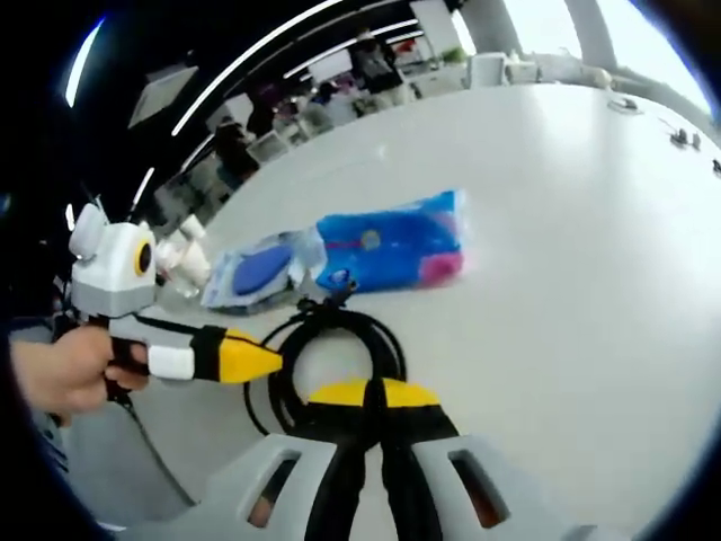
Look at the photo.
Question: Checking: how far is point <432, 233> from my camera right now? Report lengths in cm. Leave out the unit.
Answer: 18.7

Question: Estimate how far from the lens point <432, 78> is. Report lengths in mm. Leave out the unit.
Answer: 2057

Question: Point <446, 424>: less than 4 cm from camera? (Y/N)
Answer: N

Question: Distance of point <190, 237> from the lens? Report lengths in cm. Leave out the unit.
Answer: 65.4

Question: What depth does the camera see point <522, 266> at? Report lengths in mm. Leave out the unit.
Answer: 149

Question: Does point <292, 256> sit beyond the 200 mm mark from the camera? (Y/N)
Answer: Y

